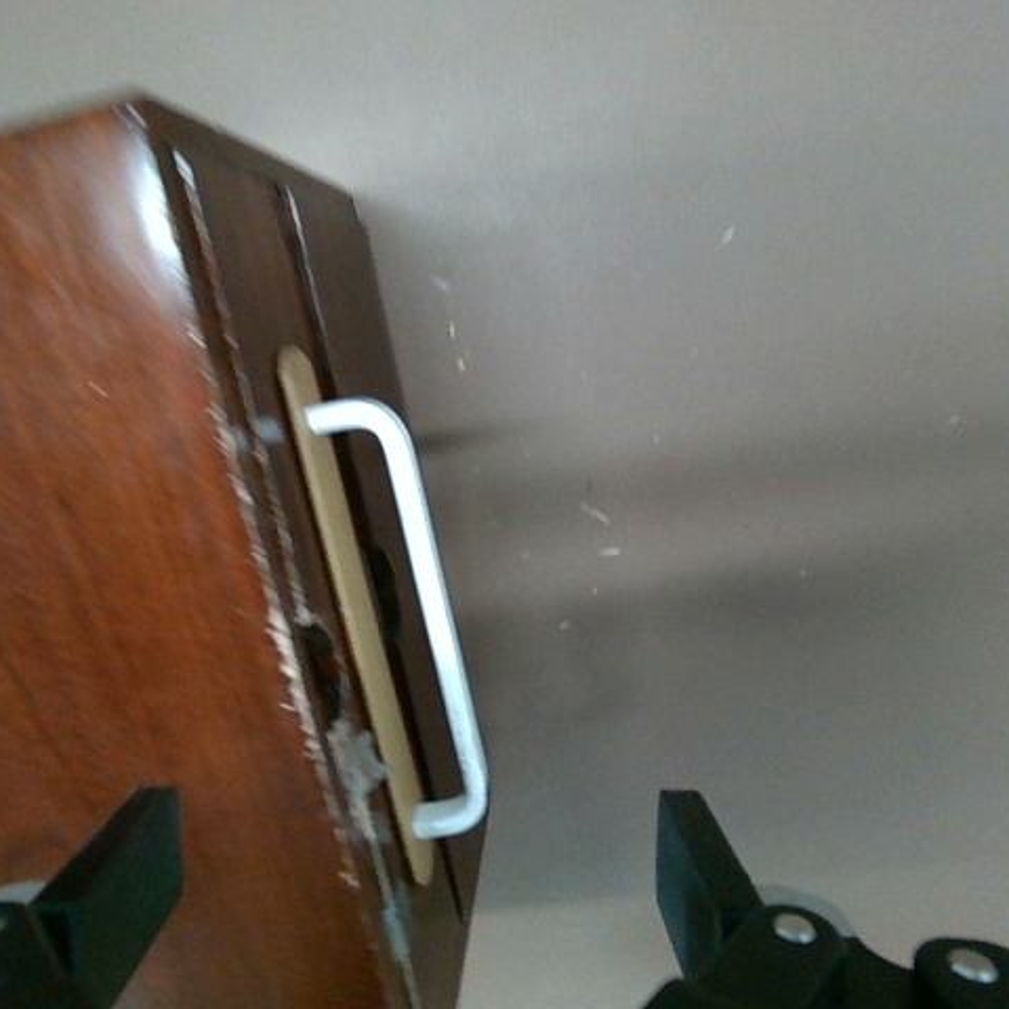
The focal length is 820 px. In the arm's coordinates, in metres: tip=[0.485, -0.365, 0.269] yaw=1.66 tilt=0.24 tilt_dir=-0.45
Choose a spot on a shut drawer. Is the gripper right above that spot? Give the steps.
Shut drawer: pixel (341, 610)
Spot straight below the gripper: (513, 480)
Error right in the image: about -0.048 m
Error up in the image: about -0.004 m
Image right, in the arm's axes = (cos(yaw), sin(yaw)) = (cos(1.66), sin(1.66)) = (-0.089, 0.996)
Image up, in the arm's axes = (-sin(yaw), cos(yaw)) = (-0.996, -0.089)
Move = error right * image right + error up * image up = -0.048 * (-0.089, 0.996) + (-0.004) * (-0.996, -0.089) = (0.008, -0.047) m
Target = tip + move = (0.485, -0.365) + (0.008, -0.047) = (0.493, -0.412) m
Length of the move = sqrt(0.008^2 + (-0.047)^2) = 0.048 m
Lined up (within 0.02 m)? 0.048 >= 0.02, so no
